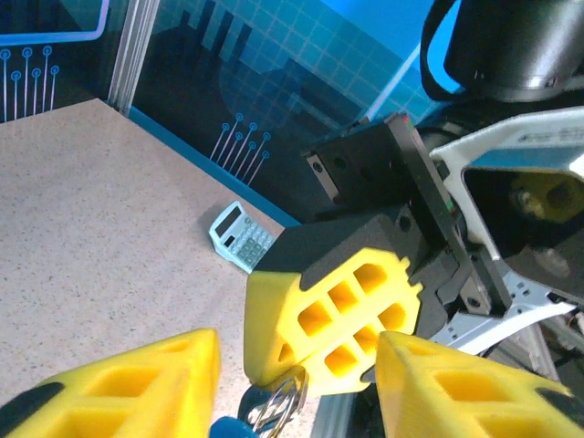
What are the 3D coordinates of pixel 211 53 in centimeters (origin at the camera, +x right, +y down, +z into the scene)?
(-16.6, -34.0, 72.7)

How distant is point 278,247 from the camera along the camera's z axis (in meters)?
0.146

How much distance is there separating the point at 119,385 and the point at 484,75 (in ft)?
0.577

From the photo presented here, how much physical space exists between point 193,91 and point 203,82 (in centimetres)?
3.5

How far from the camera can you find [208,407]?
8.0 cm

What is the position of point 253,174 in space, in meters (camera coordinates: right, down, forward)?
(-0.090, -0.102, 0.833)

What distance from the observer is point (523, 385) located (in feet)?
0.208

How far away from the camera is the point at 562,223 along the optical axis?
0.274 feet

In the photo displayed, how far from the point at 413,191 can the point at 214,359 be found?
0.087m

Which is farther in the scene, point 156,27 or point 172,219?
point 156,27

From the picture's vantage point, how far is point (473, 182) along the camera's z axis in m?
0.100

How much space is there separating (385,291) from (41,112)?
782 millimetres

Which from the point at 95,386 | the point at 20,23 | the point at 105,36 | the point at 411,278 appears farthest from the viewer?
the point at 105,36

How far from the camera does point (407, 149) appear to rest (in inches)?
4.76

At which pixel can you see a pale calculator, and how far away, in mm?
(239, 235), 671 mm

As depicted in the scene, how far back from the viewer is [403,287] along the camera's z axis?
4.87 inches

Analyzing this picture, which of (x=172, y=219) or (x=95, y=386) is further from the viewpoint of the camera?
(x=172, y=219)

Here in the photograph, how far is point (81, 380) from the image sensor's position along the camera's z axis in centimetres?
6.5
